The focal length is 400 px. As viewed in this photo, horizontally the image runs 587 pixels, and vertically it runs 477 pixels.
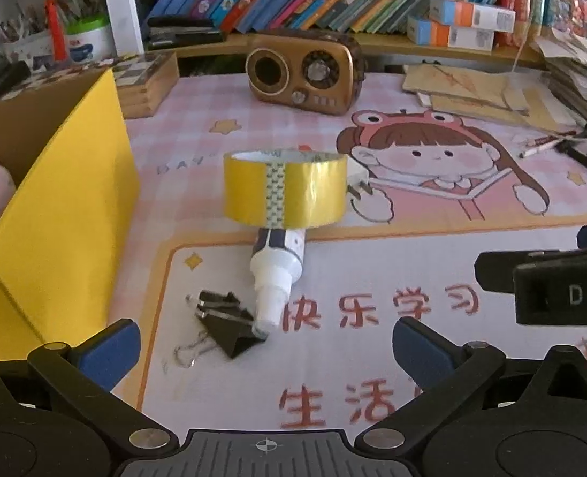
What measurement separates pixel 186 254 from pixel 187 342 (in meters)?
0.077

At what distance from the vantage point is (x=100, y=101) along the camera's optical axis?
0.815 ft

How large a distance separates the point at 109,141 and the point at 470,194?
303mm

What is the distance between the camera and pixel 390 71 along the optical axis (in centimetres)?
58.5

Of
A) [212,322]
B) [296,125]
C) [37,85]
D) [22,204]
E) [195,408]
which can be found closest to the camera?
[22,204]

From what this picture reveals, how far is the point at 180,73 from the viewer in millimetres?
580

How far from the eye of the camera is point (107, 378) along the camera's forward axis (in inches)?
4.14

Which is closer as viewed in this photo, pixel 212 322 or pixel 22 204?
pixel 22 204

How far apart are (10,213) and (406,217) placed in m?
0.272

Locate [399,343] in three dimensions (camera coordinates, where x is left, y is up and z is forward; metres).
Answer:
(-0.037, -0.036, 0.132)

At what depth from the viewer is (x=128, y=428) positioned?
2.41 inches

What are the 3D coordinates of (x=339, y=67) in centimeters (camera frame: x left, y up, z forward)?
(-5.1, 18.2, 39.9)

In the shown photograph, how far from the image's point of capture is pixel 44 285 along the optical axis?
16.0 centimetres

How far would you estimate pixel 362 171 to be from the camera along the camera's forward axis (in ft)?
1.163

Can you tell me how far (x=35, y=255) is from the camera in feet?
0.506

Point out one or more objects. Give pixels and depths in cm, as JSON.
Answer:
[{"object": "yellow tape roll", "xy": [284, 189], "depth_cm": 24.5}, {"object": "open yellow cardboard box", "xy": [53, 198], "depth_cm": 17.8}, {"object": "brown retro radio", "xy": [303, 75], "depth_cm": 42.3}, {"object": "small white bottle", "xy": [275, 271], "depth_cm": 23.4}, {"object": "pink desk mat", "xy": [374, 263], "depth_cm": 27.5}, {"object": "black binder clip", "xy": [226, 323], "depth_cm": 22.1}]

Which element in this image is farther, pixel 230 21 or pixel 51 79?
pixel 230 21

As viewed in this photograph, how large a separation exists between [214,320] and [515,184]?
30.5cm
